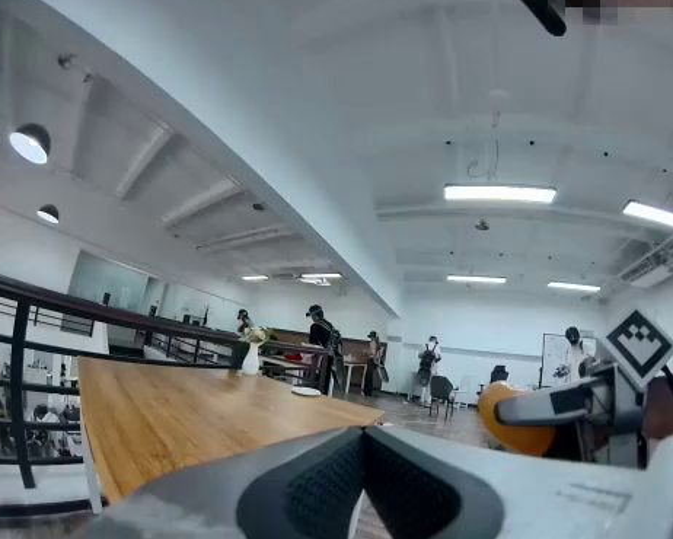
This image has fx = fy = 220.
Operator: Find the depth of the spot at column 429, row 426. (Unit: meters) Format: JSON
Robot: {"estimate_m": 2.76}
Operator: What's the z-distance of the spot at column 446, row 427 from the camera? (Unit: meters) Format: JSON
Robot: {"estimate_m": 2.71}
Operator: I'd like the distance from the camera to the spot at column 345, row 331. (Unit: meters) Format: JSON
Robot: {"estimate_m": 6.02}
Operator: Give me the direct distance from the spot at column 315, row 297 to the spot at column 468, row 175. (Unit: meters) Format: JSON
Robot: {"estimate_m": 5.05}
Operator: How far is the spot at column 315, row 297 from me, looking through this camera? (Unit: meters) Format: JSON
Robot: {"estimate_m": 6.59}
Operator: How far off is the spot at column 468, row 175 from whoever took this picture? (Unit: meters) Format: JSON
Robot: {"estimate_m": 2.77}
